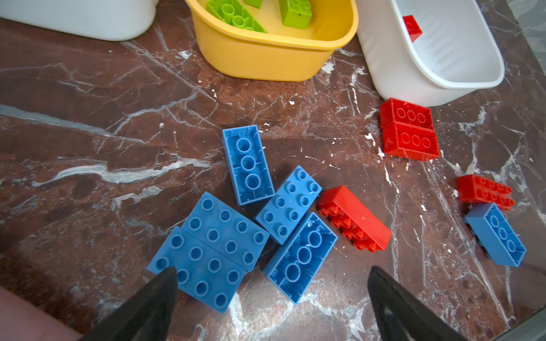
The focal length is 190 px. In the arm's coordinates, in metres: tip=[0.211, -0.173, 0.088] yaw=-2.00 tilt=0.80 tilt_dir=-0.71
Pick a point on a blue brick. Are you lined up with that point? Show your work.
Blue brick: at (293, 268)
Spot straight below the gripper: (249, 262)
Offset right in the picture ≈ 0.038 m
Offset up in the picture ≈ -0.006 m
Picture right, in the arm's axes = (cos(yaw), sin(yaw)) = (cos(-2.00), sin(-2.00)) = (-0.416, -0.909)
Picture up, in the arm's axes = (-sin(yaw), cos(yaw)) = (0.909, -0.416)
Move = offset right × picture right + offset up × picture up = 0.038 × (-0.416, -0.909) + (-0.006) × (0.909, -0.416) = (-0.021, -0.032) m
Goal = tip + move = (0.211, -0.173) + (-0.021, -0.032) = (0.190, -0.205) m
Distance to move = √((-0.021)² + (-0.032)²) = 0.038 m
Lined up (within 0.02 m)? 0.038 ≥ 0.02, so no
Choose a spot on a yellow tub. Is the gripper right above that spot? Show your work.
Yellow tub: at (287, 53)
Spot straight below the gripper: (249, 262)
Offset right in the picture ≈ 0.025 m
Offset up in the picture ≈ 0.166 m
Picture right, in the arm's axes = (cos(yaw), sin(yaw)) = (cos(-2.00), sin(-2.00)) = (-0.416, -0.909)
Picture up, in the arm's axes = (-sin(yaw), cos(yaw)) = (0.909, -0.416)
Move = offset right × picture right + offset up × picture up = 0.025 × (-0.416, -0.909) + 0.166 × (0.909, -0.416) = (0.140, -0.092) m
Goal = tip + move = (0.211, -0.173) + (0.140, -0.092) = (0.351, -0.265) m
Distance to move = √(0.140² + (-0.092)²) = 0.168 m
Lined up (within 0.02 m)? 0.168 ≥ 0.02, so no
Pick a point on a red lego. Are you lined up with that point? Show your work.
Red lego: at (478, 189)
Spot straight below the gripper: (249, 262)
Offset right in the picture ≈ 0.292 m
Offset up in the picture ≈ 0.066 m
Picture right, in the arm's axes = (cos(yaw), sin(yaw)) = (cos(-2.00), sin(-2.00)) = (-0.416, -0.909)
Picture up, in the arm's axes = (-sin(yaw), cos(yaw)) = (0.909, -0.416)
Move = offset right × picture right + offset up × picture up = 0.292 × (-0.416, -0.909) + 0.066 × (0.909, -0.416) = (-0.061, -0.293) m
Goal = tip + move = (0.211, -0.173) + (-0.061, -0.293) = (0.150, -0.466) m
Distance to move = √((-0.061)² + (-0.293)²) = 0.299 m
Lined up (within 0.02 m)? 0.299 ≥ 0.02, so no
